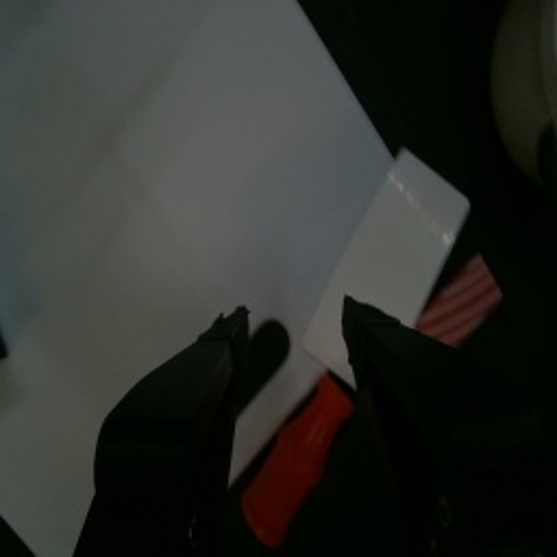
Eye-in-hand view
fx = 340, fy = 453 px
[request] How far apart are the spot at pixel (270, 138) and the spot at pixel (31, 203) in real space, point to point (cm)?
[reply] 13.0 cm
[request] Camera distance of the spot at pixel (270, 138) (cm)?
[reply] 18.6 cm
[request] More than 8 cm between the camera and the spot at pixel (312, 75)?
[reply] yes
